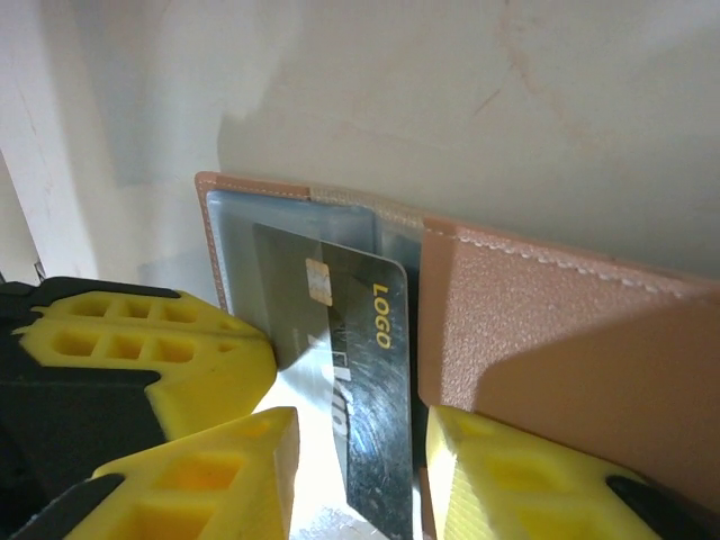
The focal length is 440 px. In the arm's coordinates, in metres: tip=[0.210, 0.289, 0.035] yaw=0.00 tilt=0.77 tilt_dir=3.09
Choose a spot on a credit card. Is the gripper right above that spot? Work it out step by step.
Credit card: pixel (335, 298)
Going straight down, the gripper lands at: (401, 400)
Error right in the picture: about -0.021 m
Error up in the picture: about 0.019 m
Picture right, in the arm's axes = (cos(yaw), sin(yaw)) = (cos(0.00), sin(0.00)) = (1.000, 0.000)
Picture up, in the arm's axes = (-sin(yaw), cos(yaw)) = (0.000, 1.000)
Move = error right * picture right + error up * picture up = -0.021 * (1.000, 0.000) + 0.019 * (0.000, 1.000) = (-0.021, 0.019) m
Target = tip + move = (0.210, 0.289) + (-0.021, 0.019) = (0.189, 0.308) m
Length of the move = sqrt((-0.021)^2 + 0.019^2) = 0.028 m
Lined up (within 0.02 m)? 0.028 >= 0.02, so no
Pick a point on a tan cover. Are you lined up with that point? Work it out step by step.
Tan cover: pixel (588, 351)
Going straight down, the gripper lands at: (401, 400)
Error right in the picture: about 0.035 m
Error up in the picture: about 0.030 m
Picture right, in the arm's axes = (cos(yaw), sin(yaw)) = (cos(0.00), sin(0.00)) = (1.000, 0.000)
Picture up, in the arm's axes = (-sin(yaw), cos(yaw)) = (0.000, 1.000)
Move = error right * picture right + error up * picture up = 0.035 * (1.000, 0.000) + 0.030 * (0.000, 1.000) = (0.035, 0.030) m
Target = tip + move = (0.210, 0.289) + (0.035, 0.030) = (0.245, 0.319) m
Length of the move = sqrt(0.035^2 + 0.030^2) = 0.046 m
Lined up (within 0.02 m)? 0.046 >= 0.02, so no
